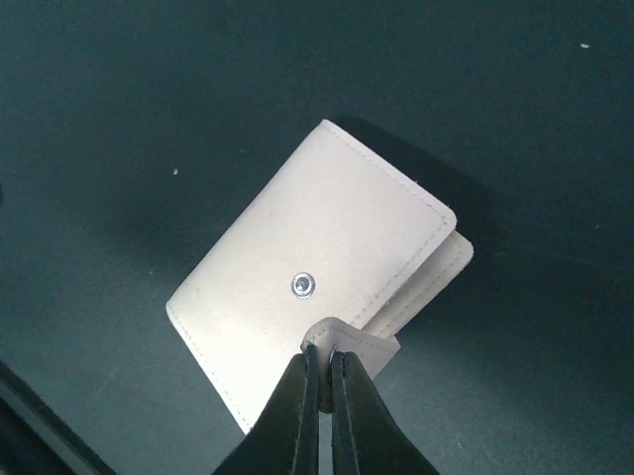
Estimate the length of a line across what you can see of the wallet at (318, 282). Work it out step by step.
True size ≈ 10.3 cm
Opposite edges: (221, 397), (408, 178)
Apparent size = √((408 - 221)² + (397 - 178)²) = 288 px
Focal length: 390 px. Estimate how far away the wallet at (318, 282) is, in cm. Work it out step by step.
Depth = focal length · true size / apparent size = 390 · 10.3 / 288 = 13.9 cm
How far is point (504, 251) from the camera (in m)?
0.149
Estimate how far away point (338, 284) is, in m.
0.131
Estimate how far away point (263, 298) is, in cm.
14.2
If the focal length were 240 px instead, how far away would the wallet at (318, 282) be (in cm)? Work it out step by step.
Depth = focal length · true size / apparent size = 240 · 10.3 / 288 = 8.6 cm
